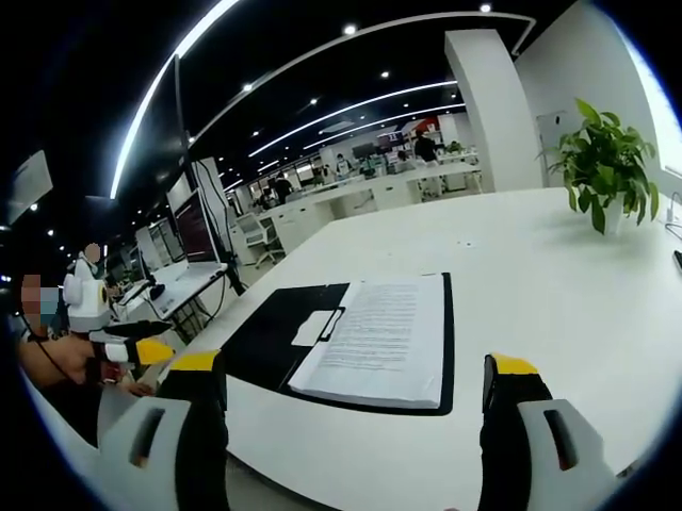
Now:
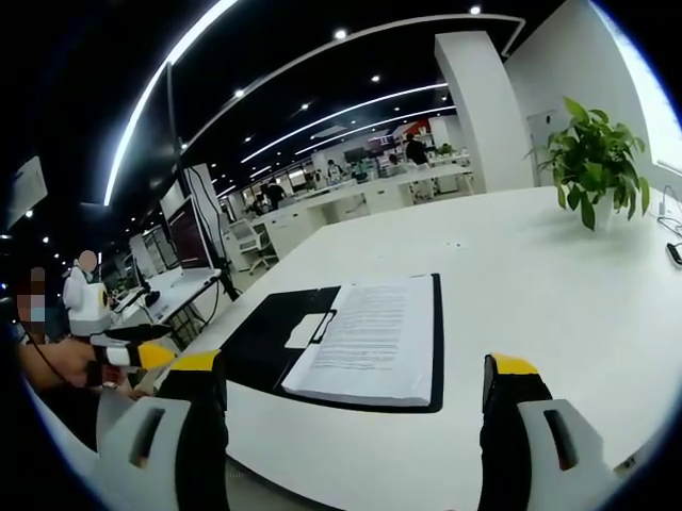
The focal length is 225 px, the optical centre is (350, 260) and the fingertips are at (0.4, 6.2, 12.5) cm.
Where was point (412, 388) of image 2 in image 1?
[422, 389]
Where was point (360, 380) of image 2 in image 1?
[369, 381]
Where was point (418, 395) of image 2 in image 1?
[428, 397]
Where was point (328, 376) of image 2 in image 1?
[336, 376]
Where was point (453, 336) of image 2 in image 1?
[464, 337]
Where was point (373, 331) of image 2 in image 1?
[383, 330]
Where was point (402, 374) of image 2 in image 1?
[412, 375]
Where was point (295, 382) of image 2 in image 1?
[302, 381]
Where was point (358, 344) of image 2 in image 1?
[367, 343]
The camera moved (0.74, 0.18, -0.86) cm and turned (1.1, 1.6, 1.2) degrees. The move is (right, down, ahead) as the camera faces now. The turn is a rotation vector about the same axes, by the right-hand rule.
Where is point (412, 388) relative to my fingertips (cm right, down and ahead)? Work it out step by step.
Match in image 1: (422, 389)
Lens distortion: too large to triangulate
Estimated depth ≈ 23.7 cm
Right of the camera ≈ 7.6 cm
Down from the camera ≈ 15.7 cm
Offset = (right, down, depth) − fingertips = (7.6, 15.7, 23.7) − (0.4, 6.2, 12.5) = (7.2, 9.5, 11.2) cm
Between the fingers? no
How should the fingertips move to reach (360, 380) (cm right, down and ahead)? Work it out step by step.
Match in image 1: (369, 381)
Lens distortion: too large to triangulate
Estimated depth ≈ 27.4 cm
Right of the camera ≈ 1.4 cm
Down from the camera ≈ 16.3 cm
Offset = (right, down, depth) − fingertips = (1.4, 16.3, 27.4) − (0.4, 6.2, 12.5) = (1.0, 10.1, 14.9) cm
Between the fingers? no
